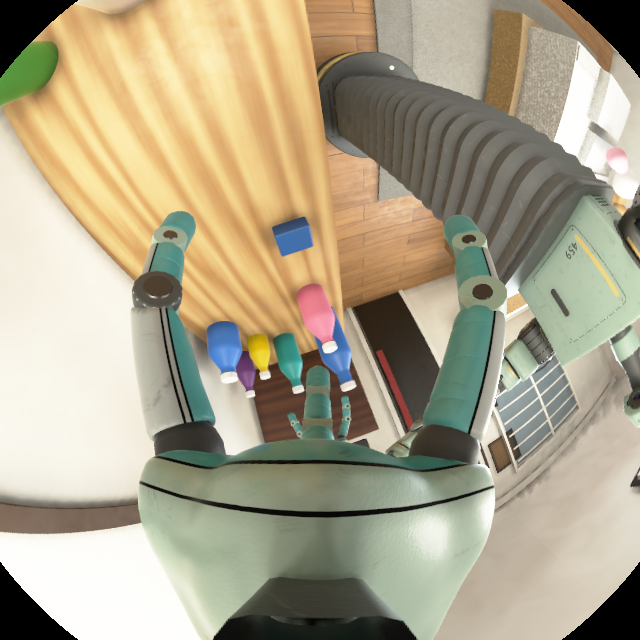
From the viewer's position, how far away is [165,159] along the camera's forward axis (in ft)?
0.836

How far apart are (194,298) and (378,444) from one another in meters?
2.073

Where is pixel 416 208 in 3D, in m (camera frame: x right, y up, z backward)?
(0.762, 0.881, -1.667)

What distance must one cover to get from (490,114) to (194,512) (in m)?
0.709

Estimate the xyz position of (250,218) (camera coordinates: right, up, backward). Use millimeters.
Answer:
(-129, 189, -411)

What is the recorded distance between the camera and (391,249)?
202.3 cm

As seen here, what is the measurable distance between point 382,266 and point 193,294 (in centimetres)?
195.4

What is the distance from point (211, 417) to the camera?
54 mm

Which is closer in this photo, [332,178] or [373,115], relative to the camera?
[373,115]

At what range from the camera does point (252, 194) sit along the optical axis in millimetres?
370

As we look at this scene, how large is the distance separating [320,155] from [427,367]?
2.281m

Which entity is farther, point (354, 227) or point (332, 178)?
point (354, 227)

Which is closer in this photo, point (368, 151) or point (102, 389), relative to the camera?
point (102, 389)

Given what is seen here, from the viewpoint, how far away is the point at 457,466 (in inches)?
1.47

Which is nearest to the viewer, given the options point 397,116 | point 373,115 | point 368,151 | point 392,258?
point 397,116

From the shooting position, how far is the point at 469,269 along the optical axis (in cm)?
7.5

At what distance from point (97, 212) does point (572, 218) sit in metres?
0.799

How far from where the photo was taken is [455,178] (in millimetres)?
376

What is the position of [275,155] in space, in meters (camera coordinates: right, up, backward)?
(-0.071, 0.263, -0.321)

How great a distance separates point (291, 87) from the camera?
0.747 ft

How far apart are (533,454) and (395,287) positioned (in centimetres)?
251.5

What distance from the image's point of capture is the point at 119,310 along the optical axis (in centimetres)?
34.6

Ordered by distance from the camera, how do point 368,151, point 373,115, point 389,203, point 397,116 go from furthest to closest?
point 389,203 > point 368,151 > point 373,115 > point 397,116
